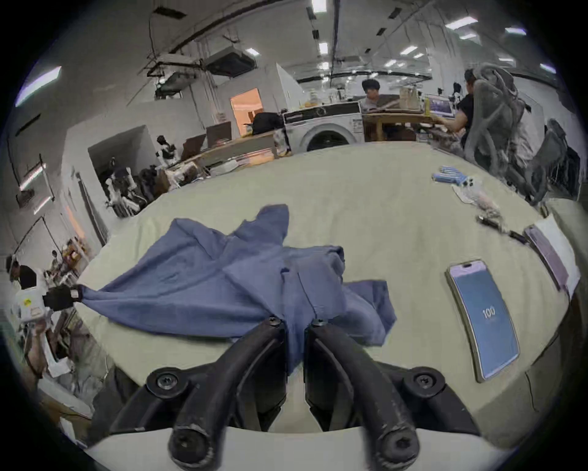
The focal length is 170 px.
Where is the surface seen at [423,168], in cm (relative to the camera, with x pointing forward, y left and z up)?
(43.8, -42.1, 21.9)

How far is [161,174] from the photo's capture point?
373.0 cm

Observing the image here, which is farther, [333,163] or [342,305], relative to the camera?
[333,163]

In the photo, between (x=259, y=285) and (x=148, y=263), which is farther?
(x=148, y=263)

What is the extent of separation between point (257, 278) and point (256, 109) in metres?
6.742

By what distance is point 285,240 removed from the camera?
0.982 ft

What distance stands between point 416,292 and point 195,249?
38.5 cm

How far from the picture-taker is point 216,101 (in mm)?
4573

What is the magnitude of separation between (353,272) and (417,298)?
0.289ft

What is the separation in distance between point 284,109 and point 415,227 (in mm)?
2789

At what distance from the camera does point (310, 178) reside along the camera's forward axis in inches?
20.80

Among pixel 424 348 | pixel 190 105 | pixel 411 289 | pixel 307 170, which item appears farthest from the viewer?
pixel 190 105

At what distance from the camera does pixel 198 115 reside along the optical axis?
178.26 inches

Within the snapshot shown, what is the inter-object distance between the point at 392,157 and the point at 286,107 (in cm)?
596.7

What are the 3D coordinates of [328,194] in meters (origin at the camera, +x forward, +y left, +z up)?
(0.408, -0.084, 0.100)

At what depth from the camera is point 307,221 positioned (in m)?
0.333

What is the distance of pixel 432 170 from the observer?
1.368 ft

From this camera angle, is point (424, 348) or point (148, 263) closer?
point (424, 348)

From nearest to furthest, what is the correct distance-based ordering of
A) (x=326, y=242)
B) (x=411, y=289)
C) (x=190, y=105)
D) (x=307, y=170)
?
(x=411, y=289) → (x=326, y=242) → (x=307, y=170) → (x=190, y=105)

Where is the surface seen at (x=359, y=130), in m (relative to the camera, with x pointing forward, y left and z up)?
(1.092, -0.496, 0.791)

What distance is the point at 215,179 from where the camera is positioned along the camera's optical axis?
986 millimetres

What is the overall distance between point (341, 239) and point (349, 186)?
21.4 centimetres

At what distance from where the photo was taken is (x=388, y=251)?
0.223 m
